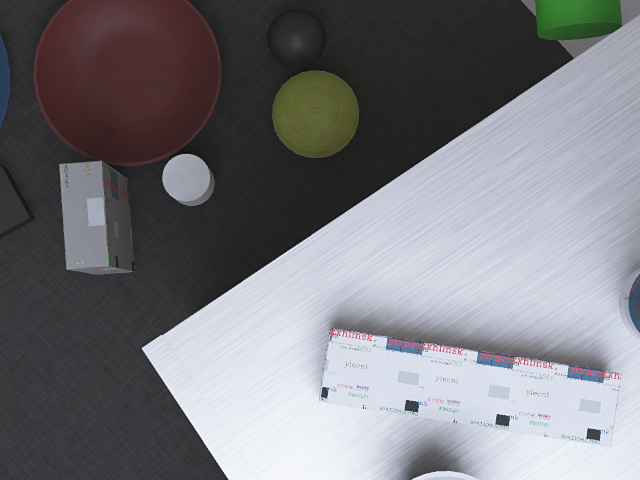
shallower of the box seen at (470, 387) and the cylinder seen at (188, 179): The box.
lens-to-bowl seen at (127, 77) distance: 1.36 m.
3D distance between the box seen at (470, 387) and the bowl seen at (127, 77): 0.60 m.
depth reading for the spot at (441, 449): 0.92 m.
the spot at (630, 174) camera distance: 0.93 m.
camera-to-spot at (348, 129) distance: 1.30 m.
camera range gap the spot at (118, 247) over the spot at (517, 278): 0.32 m.
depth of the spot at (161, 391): 1.34 m.
